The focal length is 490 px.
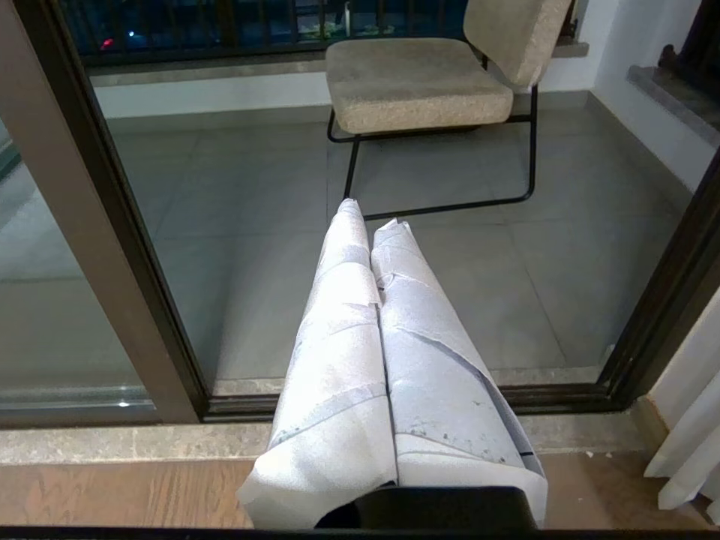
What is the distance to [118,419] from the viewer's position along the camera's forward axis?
1060mm

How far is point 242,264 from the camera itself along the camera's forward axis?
1.54m

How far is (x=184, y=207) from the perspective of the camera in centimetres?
176.0

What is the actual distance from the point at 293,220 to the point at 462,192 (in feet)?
2.03

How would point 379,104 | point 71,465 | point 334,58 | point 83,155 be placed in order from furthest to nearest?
point 334,58 → point 379,104 → point 71,465 → point 83,155

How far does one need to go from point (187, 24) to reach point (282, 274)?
1.32 m

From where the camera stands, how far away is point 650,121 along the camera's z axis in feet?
6.40

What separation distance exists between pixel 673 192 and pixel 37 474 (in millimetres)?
2074

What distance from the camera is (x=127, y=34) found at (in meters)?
2.07

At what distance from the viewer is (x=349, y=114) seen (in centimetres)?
143.8

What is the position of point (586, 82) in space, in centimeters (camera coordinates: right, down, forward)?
(100.9, -84.0, 225.2)

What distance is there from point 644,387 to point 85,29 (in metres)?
2.39

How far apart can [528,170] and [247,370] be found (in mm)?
1295

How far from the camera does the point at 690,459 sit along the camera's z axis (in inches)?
34.15

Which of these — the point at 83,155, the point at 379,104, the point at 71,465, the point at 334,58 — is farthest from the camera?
the point at 334,58

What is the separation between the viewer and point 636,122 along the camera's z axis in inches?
79.63

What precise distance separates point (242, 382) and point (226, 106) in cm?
148.8

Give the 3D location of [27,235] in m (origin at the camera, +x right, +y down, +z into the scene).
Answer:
(-1.137, -0.120, 1.587)

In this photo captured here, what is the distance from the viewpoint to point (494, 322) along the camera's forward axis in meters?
1.36

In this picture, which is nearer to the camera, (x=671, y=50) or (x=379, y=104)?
(x=379, y=104)

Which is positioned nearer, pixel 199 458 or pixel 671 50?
pixel 199 458

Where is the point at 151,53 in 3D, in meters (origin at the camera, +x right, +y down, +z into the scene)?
(-0.929, -0.962, 2.112)
